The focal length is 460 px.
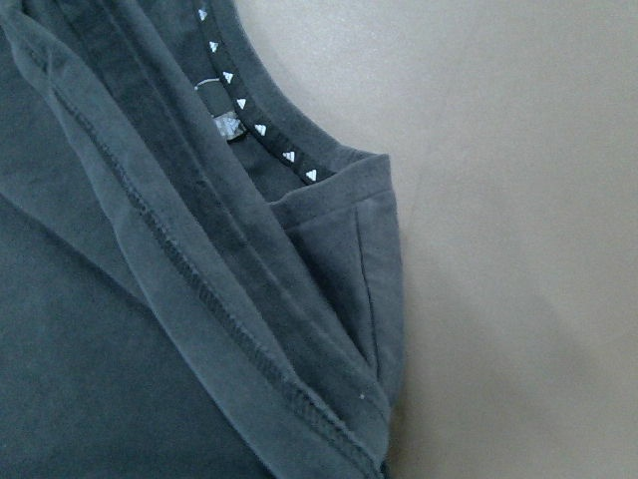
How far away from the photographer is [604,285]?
19.8cm

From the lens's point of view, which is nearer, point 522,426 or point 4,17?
point 522,426

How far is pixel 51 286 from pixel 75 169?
55mm

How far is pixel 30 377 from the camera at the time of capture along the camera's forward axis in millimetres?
193

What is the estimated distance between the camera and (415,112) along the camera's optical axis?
222 millimetres

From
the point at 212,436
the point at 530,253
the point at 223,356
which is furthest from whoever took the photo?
the point at 530,253

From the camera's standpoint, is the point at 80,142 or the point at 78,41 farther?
the point at 78,41

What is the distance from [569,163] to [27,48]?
0.253 meters

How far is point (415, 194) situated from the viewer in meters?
0.215

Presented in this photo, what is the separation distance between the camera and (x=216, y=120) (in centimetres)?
22.2

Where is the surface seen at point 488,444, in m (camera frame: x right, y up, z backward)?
(0.071, -0.087, -0.194)

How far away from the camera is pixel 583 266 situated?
0.656 ft

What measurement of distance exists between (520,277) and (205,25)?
0.198 meters

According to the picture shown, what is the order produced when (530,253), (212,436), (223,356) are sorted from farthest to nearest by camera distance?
(530,253), (212,436), (223,356)

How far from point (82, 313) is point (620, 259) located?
0.767 ft

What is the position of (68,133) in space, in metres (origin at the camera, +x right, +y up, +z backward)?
(-0.108, 0.045, -0.198)

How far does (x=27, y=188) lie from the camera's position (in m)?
0.216

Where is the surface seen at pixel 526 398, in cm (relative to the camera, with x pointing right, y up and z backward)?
(8.7, -6.8, -19.5)

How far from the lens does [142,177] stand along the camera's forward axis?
0.585 ft

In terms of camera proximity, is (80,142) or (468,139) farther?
(468,139)

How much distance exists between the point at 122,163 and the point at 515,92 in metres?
0.178

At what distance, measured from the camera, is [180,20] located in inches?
9.51

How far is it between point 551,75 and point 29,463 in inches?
11.16
